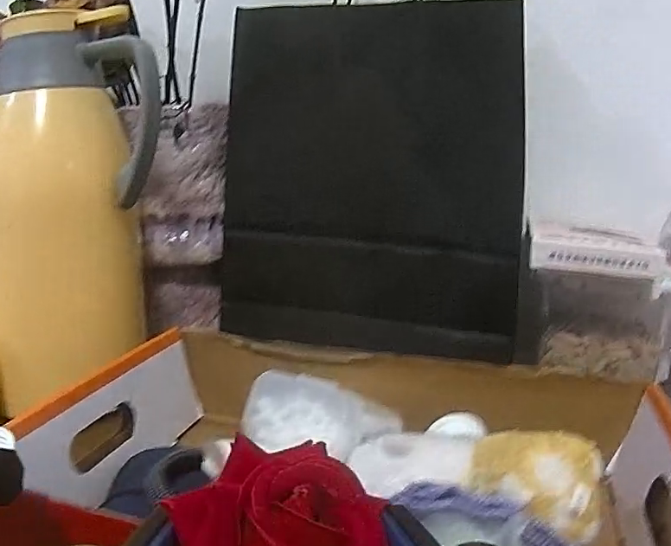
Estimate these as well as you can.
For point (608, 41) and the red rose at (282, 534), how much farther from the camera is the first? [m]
0.416 m.
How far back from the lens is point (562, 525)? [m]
0.239 m.
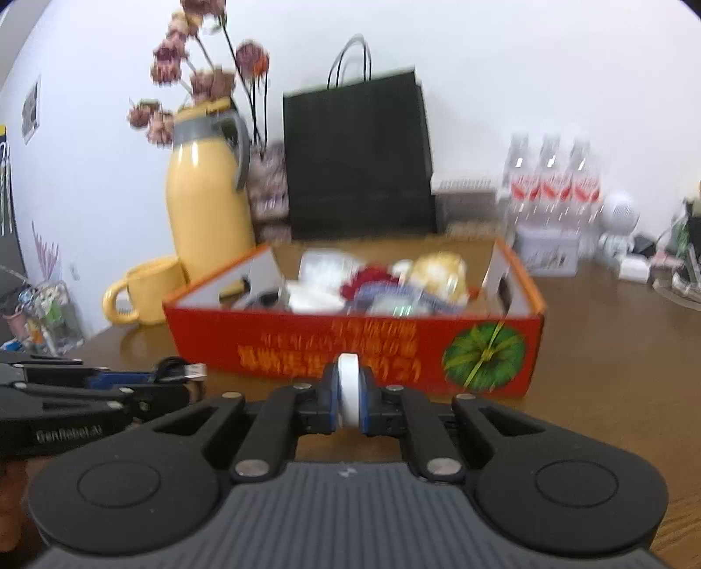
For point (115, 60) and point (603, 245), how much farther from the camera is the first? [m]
0.208 m.
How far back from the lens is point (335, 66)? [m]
0.545 m.
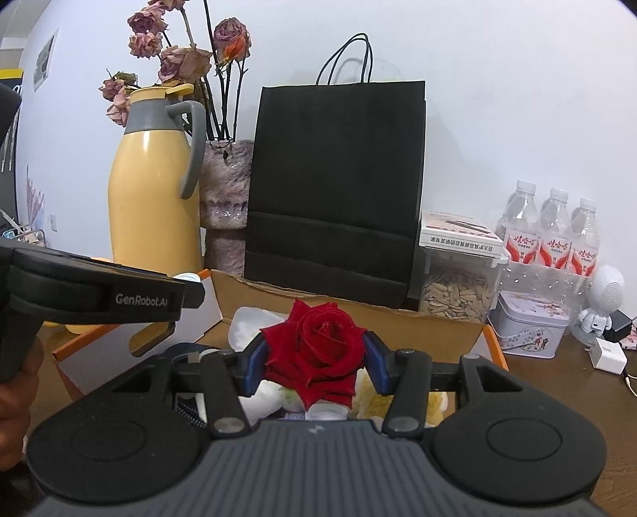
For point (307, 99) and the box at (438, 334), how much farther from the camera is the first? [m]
0.097 m.
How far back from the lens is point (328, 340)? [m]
0.123 m.
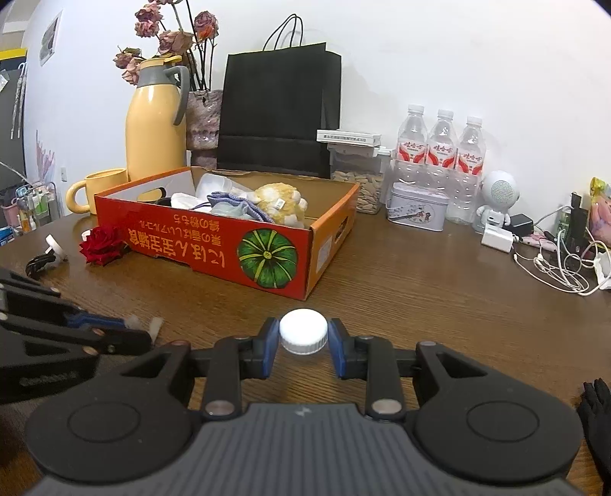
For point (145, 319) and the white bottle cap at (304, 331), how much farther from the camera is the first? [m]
0.070 m.
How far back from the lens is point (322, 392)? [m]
0.169 m.
